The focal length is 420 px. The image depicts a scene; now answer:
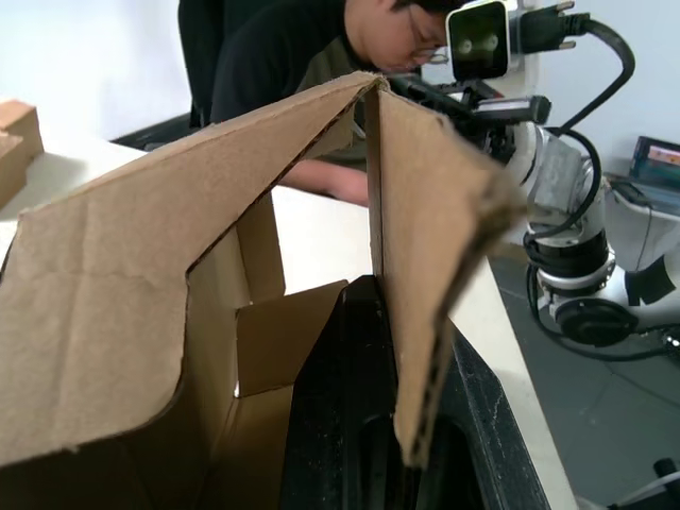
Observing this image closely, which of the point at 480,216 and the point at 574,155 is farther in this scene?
the point at 574,155

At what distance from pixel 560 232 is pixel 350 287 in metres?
0.297

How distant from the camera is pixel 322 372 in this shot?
65 mm

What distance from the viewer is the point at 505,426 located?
6.0 cm

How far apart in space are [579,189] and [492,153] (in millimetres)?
97

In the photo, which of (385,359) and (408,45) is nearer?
(385,359)

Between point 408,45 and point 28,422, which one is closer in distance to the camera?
point 28,422

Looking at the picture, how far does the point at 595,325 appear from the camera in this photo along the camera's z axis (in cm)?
37.2

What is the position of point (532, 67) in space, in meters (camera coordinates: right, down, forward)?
(0.113, -0.107, 0.242)

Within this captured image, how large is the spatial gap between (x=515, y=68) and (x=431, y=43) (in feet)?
2.037

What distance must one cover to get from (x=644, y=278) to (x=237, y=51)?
75.8 centimetres

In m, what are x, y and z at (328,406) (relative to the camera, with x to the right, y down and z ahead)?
(-0.002, 0.023, 0.061)

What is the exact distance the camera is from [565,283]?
0.360 metres

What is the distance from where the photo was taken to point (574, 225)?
32.3 centimetres

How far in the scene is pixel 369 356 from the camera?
0.218ft

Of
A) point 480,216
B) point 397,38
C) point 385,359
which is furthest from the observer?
point 397,38

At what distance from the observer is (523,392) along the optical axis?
41.6 centimetres

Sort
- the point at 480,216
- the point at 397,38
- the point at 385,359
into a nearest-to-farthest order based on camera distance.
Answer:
the point at 480,216 < the point at 385,359 < the point at 397,38

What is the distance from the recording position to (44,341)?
0.206 ft

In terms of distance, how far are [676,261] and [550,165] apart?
174 millimetres

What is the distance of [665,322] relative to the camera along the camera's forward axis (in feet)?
1.183

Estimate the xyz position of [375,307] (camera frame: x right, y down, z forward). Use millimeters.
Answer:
(6, 10, 76)
